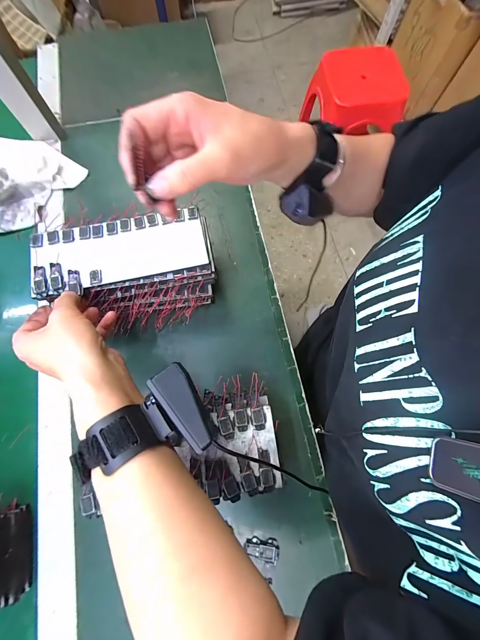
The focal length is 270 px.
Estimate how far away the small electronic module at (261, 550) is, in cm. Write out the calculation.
Opposite edges: (243, 546), (279, 546)
Actual size: about 4.1 cm
Apparent size = 279 - 243 = 36 px
Distance = focal length * actual size / apparent size = 270 * 4.1 / 36 = 30.8 cm
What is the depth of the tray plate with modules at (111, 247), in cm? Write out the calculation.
Opposite edges: (30, 263), (210, 244)
Actual size: about 21.2 cm
Apparent size = sqrt((210 - 30)^2 + (263 - 244)^2) = 181 px
Distance = focal length * actual size / apparent size = 270 * 21.2 / 181 = 31.6 cm
